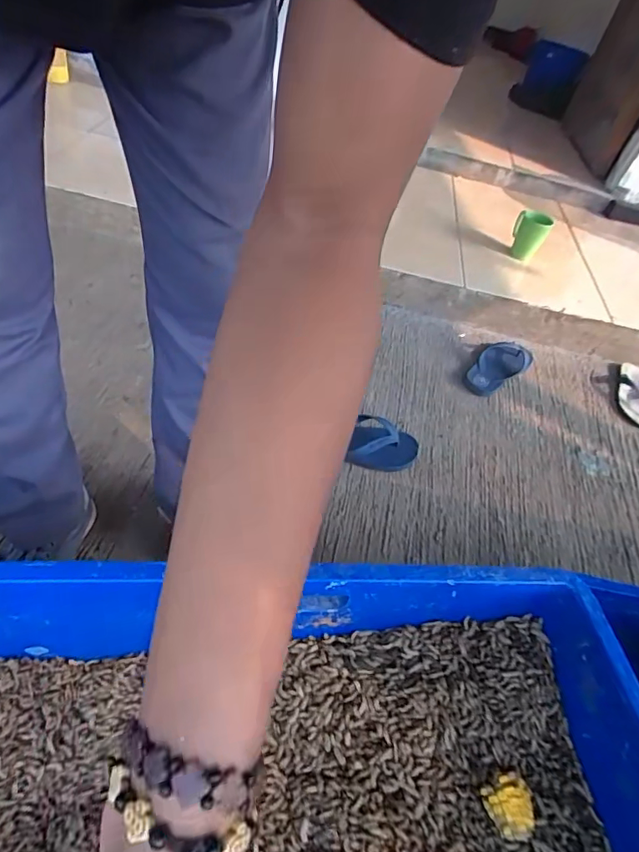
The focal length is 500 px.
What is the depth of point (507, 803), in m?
0.383
